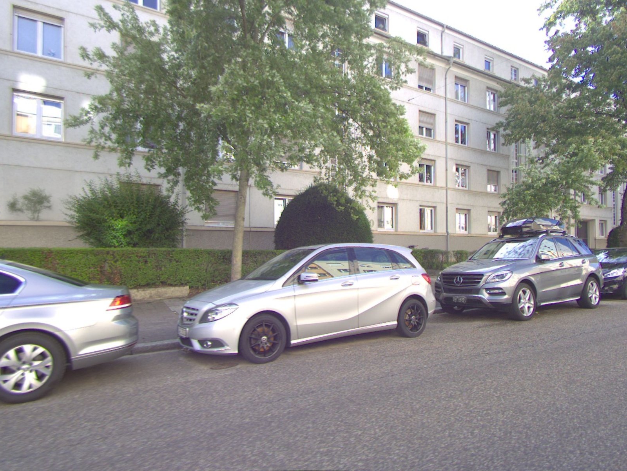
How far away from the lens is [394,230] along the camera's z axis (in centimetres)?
2400

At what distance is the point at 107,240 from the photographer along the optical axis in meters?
11.2

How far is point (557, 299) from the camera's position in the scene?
28.0ft

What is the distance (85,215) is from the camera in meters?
11.1

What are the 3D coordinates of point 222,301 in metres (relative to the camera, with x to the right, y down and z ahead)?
(-1.20, 0.84, 5.07)

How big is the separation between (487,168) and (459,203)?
4545mm

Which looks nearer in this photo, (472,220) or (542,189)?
(542,189)

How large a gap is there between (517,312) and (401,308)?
9.61 ft

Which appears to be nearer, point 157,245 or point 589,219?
point 157,245

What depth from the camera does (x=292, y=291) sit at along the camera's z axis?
5358 mm

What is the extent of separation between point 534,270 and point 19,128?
1790 cm

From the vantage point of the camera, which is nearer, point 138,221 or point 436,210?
point 138,221

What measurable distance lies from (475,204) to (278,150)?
23.7 metres

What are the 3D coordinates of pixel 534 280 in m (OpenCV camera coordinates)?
(4.59, 0.90, 8.02)

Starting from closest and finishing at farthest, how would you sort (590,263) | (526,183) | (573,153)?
(590,263) → (526,183) → (573,153)

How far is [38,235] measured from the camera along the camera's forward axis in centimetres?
1454

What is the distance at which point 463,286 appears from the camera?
806cm

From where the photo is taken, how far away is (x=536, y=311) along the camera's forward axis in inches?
349

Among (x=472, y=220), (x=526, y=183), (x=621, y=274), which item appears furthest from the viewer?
(x=472, y=220)

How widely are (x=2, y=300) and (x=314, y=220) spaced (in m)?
10.9

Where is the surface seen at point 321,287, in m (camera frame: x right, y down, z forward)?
(0.12, 0.72, 5.56)

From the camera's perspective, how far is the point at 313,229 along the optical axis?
14.2m

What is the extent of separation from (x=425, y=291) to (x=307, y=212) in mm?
8236
